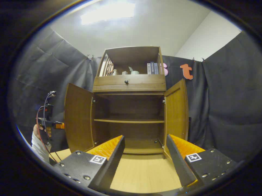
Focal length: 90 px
1. Depth of the drawer at pixel (129, 83) from the viewer?
60.3 centimeters
2. how far away is the spot at (192, 137) from the camera in this shot
73.8 centimeters
3. Compute the depth of the spot at (95, 59) in camera coordinates.
115.4 centimeters
4. Say how far the drawer at pixel (129, 83) is from the spot at (83, 138).
53.2 centimeters
